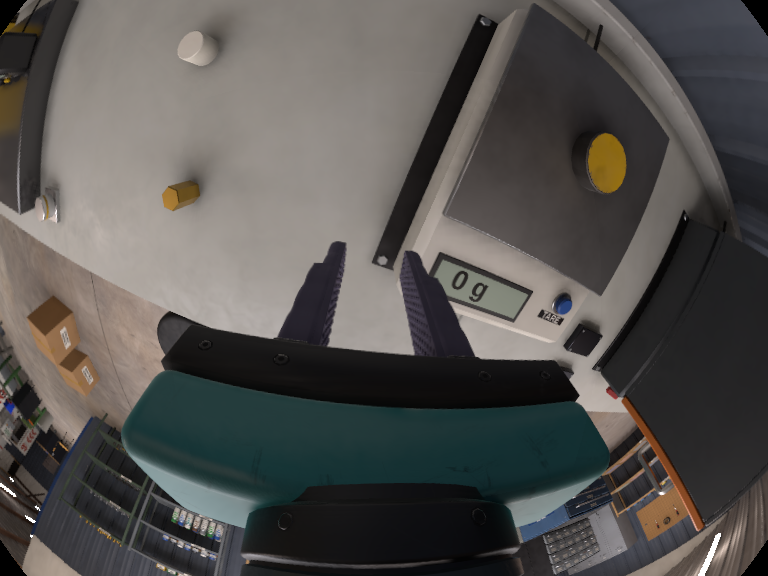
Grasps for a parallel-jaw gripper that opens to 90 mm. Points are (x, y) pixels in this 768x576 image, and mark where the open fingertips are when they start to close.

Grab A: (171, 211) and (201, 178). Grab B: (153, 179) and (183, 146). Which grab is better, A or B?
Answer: A

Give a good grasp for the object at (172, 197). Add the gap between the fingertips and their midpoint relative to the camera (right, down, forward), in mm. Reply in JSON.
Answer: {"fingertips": [[181, 174], [189, 212]], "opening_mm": 53, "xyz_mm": [-254, -121, 275]}

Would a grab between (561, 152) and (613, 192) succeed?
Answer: Yes

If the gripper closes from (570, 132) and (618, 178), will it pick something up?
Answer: Yes

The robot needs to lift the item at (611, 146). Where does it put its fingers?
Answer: [[592, 201], [594, 120]]

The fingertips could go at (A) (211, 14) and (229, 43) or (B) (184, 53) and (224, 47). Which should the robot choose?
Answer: B

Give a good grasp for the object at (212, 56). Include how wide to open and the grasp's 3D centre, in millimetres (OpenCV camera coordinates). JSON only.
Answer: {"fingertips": [[190, 71], [217, 31]], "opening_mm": 61, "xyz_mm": [-223, -293, 198]}

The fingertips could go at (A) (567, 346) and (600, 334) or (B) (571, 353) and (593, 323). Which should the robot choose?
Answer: B

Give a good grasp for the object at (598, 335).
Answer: [[570, 355], [594, 321]]

